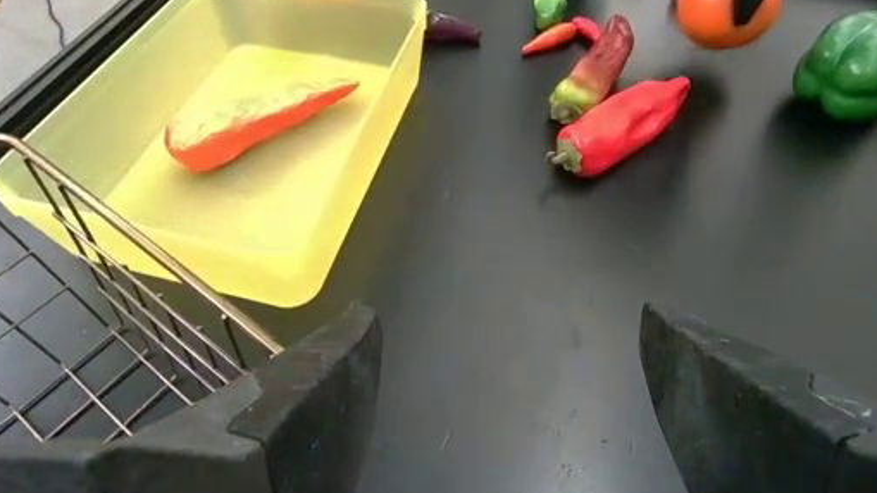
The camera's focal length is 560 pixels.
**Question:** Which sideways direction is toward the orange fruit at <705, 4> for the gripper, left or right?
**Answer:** Right

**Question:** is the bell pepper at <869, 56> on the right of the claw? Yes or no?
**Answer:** Yes

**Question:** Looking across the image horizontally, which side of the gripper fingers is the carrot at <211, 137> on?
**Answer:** Left

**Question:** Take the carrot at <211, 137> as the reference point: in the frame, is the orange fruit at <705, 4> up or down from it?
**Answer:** Up

